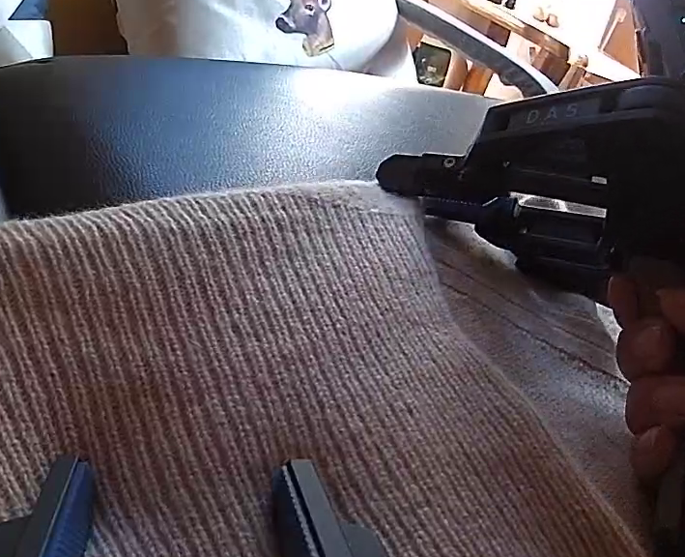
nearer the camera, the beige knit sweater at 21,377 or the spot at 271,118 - The beige knit sweater at 21,377
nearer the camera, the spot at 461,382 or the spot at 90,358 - The spot at 90,358
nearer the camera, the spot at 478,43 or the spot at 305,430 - The spot at 305,430
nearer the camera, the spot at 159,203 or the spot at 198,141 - The spot at 159,203
